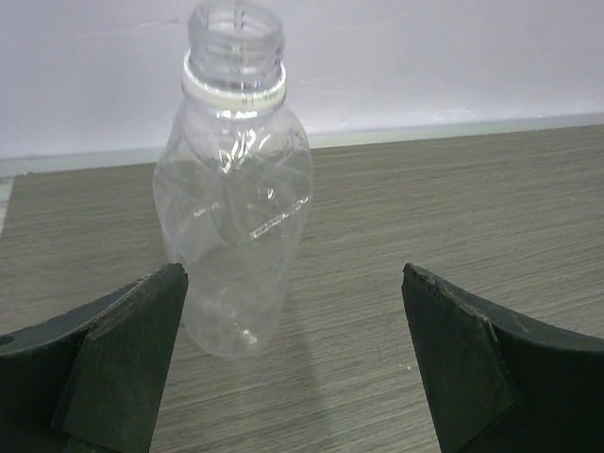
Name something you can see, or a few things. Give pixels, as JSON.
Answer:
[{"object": "uncapped clear bottle", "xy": [236, 207]}]

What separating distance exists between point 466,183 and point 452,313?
0.317 meters

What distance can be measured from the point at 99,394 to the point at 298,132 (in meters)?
0.348

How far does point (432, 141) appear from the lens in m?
0.417

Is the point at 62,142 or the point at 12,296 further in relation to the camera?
the point at 62,142

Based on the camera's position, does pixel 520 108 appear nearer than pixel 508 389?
No

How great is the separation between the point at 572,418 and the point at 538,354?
0.010 m

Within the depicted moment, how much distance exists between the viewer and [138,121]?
0.356 m

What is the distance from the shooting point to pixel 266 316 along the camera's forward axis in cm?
27.4

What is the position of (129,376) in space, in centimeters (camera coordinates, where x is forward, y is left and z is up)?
(10.0, 4.7, -4.0)

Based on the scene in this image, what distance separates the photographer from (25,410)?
6.2 cm

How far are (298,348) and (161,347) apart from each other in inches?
6.04

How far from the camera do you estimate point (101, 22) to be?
0.282m

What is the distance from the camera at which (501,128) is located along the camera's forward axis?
46.1cm

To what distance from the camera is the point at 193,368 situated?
0.810 feet

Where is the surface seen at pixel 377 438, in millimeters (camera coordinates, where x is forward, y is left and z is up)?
(234, -47, -134)

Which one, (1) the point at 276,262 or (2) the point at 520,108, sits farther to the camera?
(2) the point at 520,108

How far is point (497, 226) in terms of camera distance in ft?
1.156
